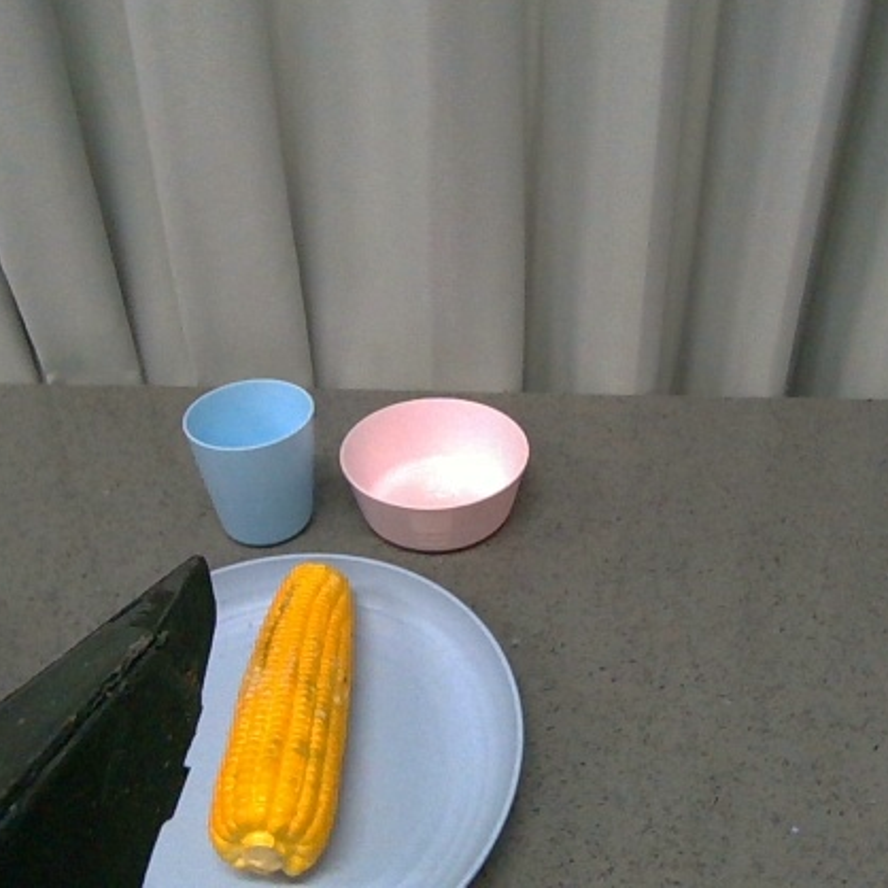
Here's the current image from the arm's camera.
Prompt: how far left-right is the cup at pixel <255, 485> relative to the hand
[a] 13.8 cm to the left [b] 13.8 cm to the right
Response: a

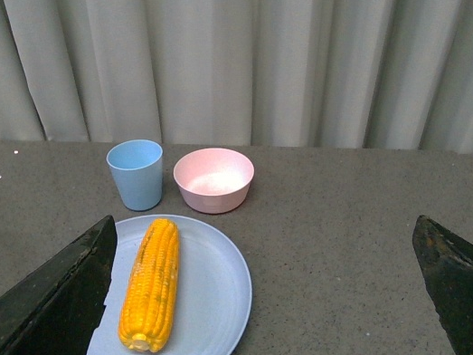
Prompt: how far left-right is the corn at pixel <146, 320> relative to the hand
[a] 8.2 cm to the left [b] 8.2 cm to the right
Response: a

